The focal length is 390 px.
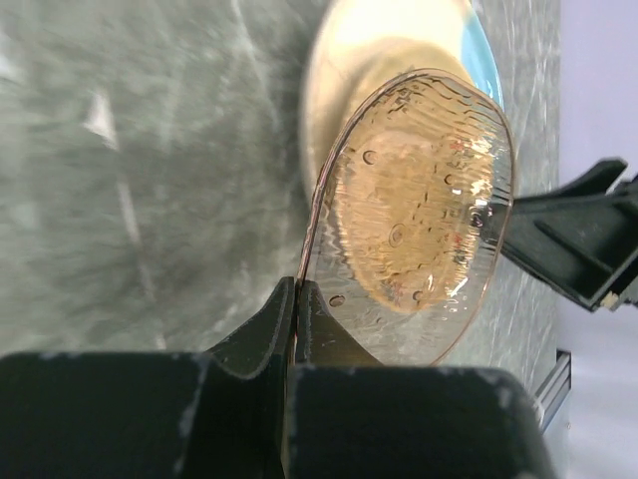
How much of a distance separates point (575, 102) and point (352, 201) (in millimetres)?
579

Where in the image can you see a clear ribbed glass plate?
[414,200]

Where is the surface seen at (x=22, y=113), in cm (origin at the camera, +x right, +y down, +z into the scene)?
(-11.3, -4.9, 14.8)

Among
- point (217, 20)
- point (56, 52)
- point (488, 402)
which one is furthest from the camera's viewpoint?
point (217, 20)

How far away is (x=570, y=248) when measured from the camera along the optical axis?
9.03 inches

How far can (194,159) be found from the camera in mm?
196

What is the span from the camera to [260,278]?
9.02 inches

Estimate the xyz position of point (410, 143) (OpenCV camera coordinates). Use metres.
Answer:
(0.043, -0.046, 0.180)

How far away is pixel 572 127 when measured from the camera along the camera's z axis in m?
0.581

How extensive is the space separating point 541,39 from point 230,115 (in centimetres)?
47.1

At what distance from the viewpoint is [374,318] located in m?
0.184

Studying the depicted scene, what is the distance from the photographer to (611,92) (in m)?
0.538

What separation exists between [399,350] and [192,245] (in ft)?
0.382

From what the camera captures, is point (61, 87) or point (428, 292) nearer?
point (61, 87)

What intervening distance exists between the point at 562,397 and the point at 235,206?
2.378 feet

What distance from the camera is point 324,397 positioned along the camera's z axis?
0.032m

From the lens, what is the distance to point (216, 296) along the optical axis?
211 mm

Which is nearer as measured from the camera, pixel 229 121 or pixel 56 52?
pixel 56 52
